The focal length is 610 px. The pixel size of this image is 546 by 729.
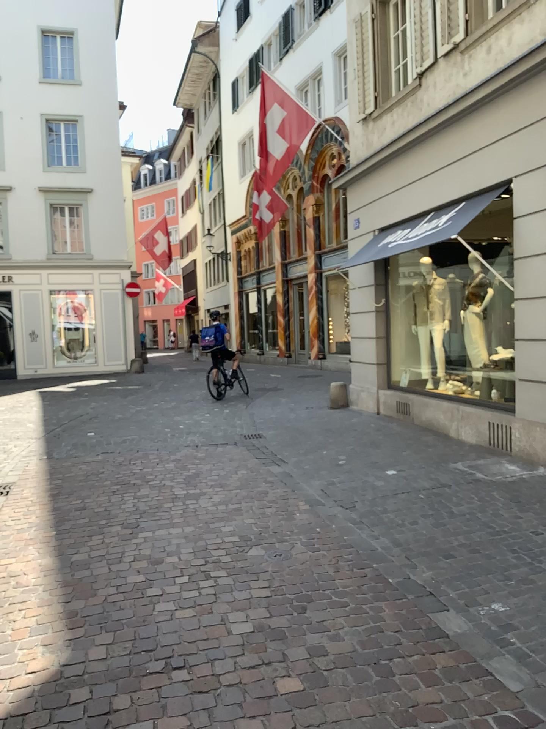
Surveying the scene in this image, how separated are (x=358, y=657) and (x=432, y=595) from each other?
804 millimetres

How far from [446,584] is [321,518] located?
1.36 m

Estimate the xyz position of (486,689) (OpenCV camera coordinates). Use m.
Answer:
(0.90, 1.38, 2.57)

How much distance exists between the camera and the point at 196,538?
4.36 metres

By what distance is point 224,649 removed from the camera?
2.87 meters

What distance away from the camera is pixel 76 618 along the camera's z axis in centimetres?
322

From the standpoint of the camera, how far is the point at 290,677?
264cm

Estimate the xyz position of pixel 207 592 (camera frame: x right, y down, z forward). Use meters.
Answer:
(-0.38, 1.31, 3.47)

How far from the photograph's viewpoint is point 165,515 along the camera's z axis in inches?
193

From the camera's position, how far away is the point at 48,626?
10.4 feet

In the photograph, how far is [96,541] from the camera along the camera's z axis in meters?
4.38

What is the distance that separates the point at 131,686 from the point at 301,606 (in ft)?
3.37

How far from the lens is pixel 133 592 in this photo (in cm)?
350

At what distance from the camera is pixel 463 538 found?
4.23 meters

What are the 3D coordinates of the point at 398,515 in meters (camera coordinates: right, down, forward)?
(0.97, 1.19, 4.74)
